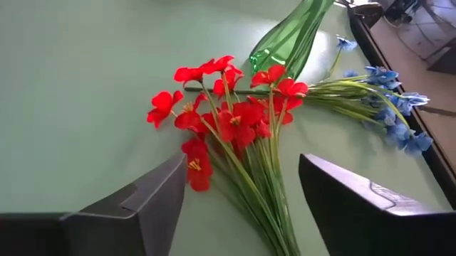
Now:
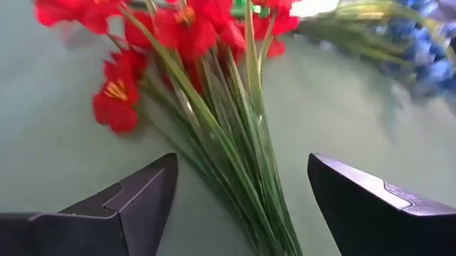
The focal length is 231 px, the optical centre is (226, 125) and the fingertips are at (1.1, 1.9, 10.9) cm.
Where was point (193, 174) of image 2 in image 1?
[240, 216]
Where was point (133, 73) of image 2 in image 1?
[203, 152]
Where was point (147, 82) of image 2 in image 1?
[210, 156]
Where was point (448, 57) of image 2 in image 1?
[405, 123]
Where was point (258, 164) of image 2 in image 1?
[277, 207]
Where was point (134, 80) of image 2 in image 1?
[204, 157]
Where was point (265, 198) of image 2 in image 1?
[281, 226]
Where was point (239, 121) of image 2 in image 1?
[266, 181]
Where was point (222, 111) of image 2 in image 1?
[257, 177]
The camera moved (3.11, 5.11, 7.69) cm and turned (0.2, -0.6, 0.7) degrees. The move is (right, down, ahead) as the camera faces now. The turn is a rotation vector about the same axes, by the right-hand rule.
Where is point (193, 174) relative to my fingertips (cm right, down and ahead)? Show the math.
Same point in image 1: (240, 216)
Lens distortion: small
Without the rotation = (240, 216) rotated by (-0.2, 0.6, -0.7) degrees = (244, 217)
Disparity in x = 244 - 193 = 51 px
Pixels from centre = 244 - 226 = 18 px
Depth = (focal length * move right - pixels from centre * move ahead) / disparity = (231 * 3.11 - 18 * 7.69) / 51 = (718.41 - 138.42) / 51 = 579.99 / 51 = 11.4 cm
Right of the camera = (x - centre x) * depth / focal length = (193 - 226) * 11.4 / 231 = -1.6 cm
Down from the camera = (y - centre y) * depth / focal length = (174 - 125) * 11.4 / 231 = 2.4 cm
Offset = (right, down, depth) - fingertips = (-1.6, 2.4, 11.4) - (1.1, 1.9, 10.9) = (-2.7, 0.5, 0.5) cm
Is that point where the fingertips would close? maybe
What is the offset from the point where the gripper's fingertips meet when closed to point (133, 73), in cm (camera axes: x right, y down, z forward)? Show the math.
Same point in image 1: (203, 152)
Lens distortion: small
Without the rotation = (203, 152) rotated by (-0.2, 0.6, -0.7) degrees = (206, 153)
Disparity in y = 153 - 73 = 80 px
Pixels from centre = 153 - 125 = 28 px
Depth = (focal length * move down - pixels from centre * move ahead) / disparity = (231 * 5.11 - 28 * 7.69) / 80 = (1180.41 - 215.32) / 80 = 965.09 / 80 = 12.1 cm
Right of the camera = (x - centre x) * depth / focal length = (133 - 226) * 12.1 / 231 = -4.9 cm
Down from the camera = (y - centre y) * depth / focal length = (73 - 125) * 12.1 / 231 = -2.7 cm
Offset = (right, down, depth) - fingertips = (-4.9, -2.7, 12.1) - (1.1, 1.9, 10.9) = (-6.0, -4.6, 1.2) cm
Is that point where the fingertips would close? no
